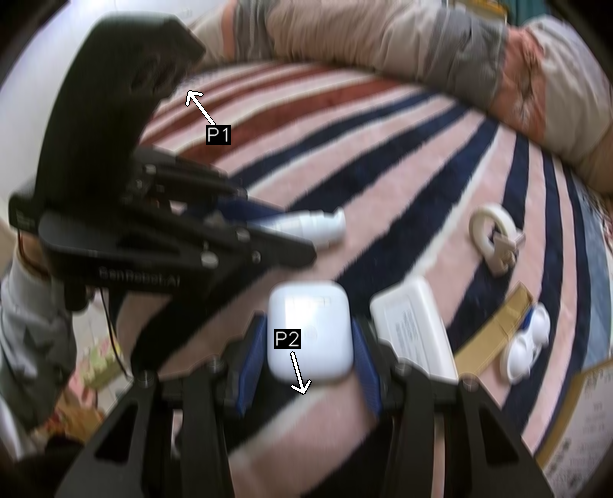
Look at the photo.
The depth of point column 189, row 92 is 40.7 centimetres.
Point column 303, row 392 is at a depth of 10.6 centimetres.
